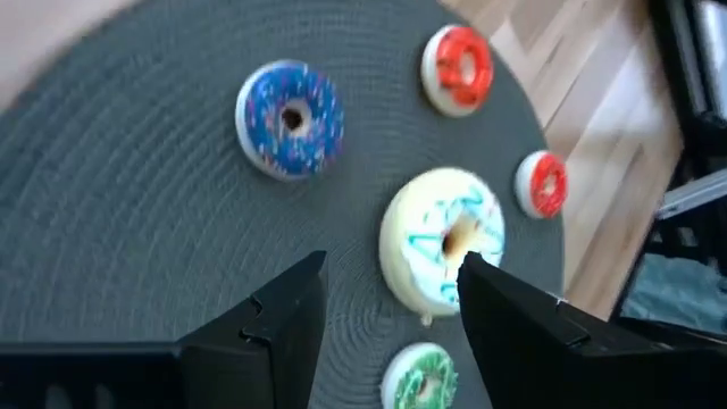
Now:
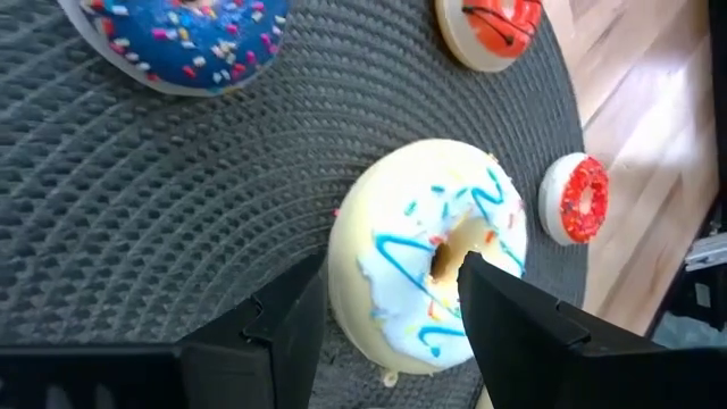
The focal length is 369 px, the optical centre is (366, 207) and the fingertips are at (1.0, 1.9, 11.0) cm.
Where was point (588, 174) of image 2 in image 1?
[548, 166]
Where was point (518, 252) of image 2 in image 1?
[498, 232]
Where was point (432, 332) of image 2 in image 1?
[448, 287]
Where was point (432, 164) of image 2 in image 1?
[436, 188]
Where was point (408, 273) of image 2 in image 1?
[429, 255]
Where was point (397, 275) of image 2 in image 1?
[423, 257]
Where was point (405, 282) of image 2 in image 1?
[429, 260]
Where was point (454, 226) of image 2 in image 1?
[453, 222]
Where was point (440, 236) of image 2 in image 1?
[445, 229]
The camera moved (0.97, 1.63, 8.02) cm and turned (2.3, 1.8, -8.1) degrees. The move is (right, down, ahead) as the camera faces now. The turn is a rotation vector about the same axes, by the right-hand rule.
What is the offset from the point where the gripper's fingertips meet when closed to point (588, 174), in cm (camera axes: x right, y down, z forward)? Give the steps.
Same point in image 1: (548, 166)
Lens distortion: small
Corrected for the turn = (548, 166) rotated by (-2.3, -1.8, 8.1) degrees = (536, 206)
Parallax in x = 536 − 588 = -52 px
Pixels from centre = 536 − 366 = 170 px
Depth = (focal length × move right − pixels from centre × move ahead) / parallax = (369 × 0.97 − 170 × 8.02) / (-52) = (357.93 − 1363.4) / (-52) = -1005.47 / (-52) = 19.3 cm
Right of the camera ≈ 11.8 cm
Down from the camera ≈ -1.8 cm
From the fingertips = (right, down, depth) − fingertips = (11.8, -1.8, 19.3) − (1.0, 1.9, 11.0) = (10.8, -3.7, 8.3) cm
Between the fingers? no
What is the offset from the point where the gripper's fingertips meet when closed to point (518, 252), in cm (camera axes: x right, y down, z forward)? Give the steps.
Same point in image 1: (498, 232)
Lens distortion: small
Corrected for the turn = (498, 232) rotated by (-2.3, -1.8, 8.1) degrees = (480, 264)
Parallax in x = 480 − 518 = -38 px
Pixels from centre = 480 − 366 = 114 px
Depth = (focal length × move right − pixels from centre × move ahead) / parallax = (369 × 0.97 − 114 × 8.02) / (-38) = (357.93 − 914.28) / (-38) = -556.35 / (-38) = 14.6 cm
Right of the camera = (x − centre x) × depth / focal length = (518 − 366) × 14.6 / 369 = 6.0 cm
Down from the camera = (y − centre y) × depth / focal length = (252 − 207) × 14.6 / 369 = 1.8 cm
From the fingertips = (right, down, depth) − fingertips = (6.0, 1.8, 14.6) − (1.0, 1.9, 11.0) = (5.0, -0.1, 3.6) cm
Between the fingers? no
